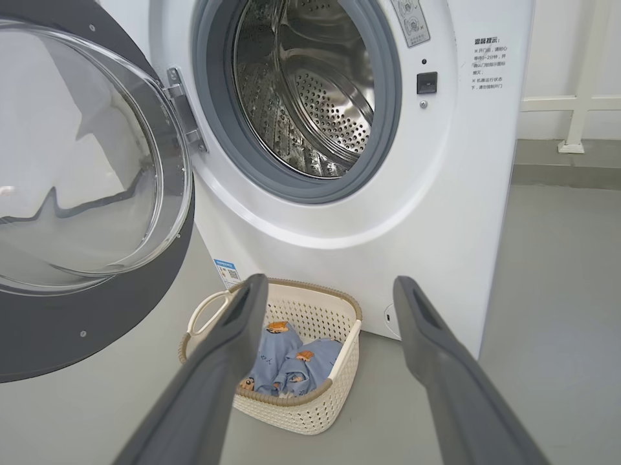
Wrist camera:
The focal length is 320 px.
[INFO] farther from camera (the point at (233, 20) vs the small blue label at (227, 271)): small blue label at (227, 271)
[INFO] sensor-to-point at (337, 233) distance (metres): 0.535
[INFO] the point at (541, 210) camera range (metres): 0.874
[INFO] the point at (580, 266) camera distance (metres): 0.677
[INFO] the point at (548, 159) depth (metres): 0.957
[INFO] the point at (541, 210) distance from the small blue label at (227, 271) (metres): 0.863
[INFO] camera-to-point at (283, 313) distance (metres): 0.658
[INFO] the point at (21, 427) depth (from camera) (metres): 0.608
